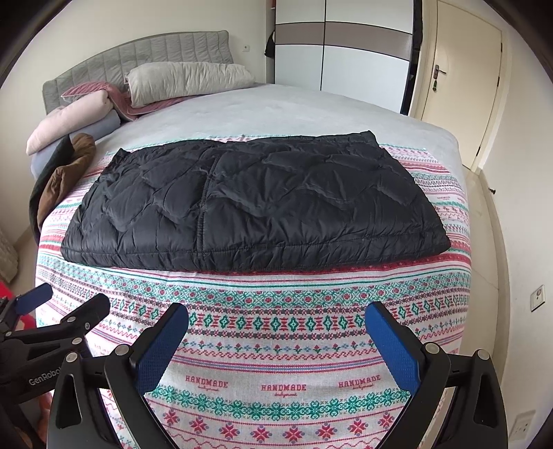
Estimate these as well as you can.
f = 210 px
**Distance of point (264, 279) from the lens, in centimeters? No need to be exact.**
23 cm

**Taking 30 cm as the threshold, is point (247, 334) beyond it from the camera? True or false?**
false

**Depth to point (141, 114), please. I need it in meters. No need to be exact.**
0.96 m

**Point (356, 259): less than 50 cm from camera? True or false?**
true

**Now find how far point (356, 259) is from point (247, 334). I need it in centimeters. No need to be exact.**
13 cm

